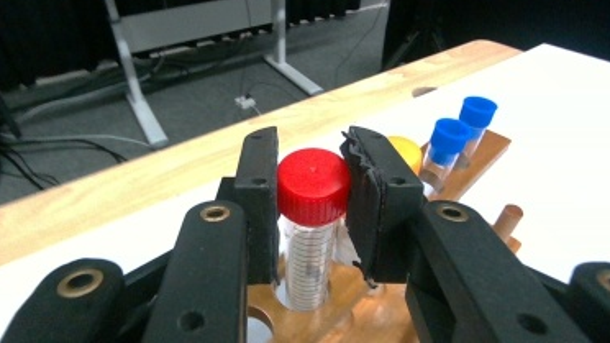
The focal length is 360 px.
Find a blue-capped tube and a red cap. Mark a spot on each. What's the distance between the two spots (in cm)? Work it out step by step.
Blue-capped tube: pixel (477, 110), depth ~ 17.9 cm
Red cap: pixel (314, 169), depth ~ 9.3 cm
Offset in the image plane ~ 9.5 cm
Depth offset = 17.9 - 9.3 = 8.6 cm
Distance = sqrt(offset in the image plane**2 + depth offset**2) = sqrt(9.5**2 + 8.6**2) = 12.8 cm
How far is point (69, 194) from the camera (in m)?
0.332
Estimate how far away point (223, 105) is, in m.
1.598
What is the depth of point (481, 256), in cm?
5.9
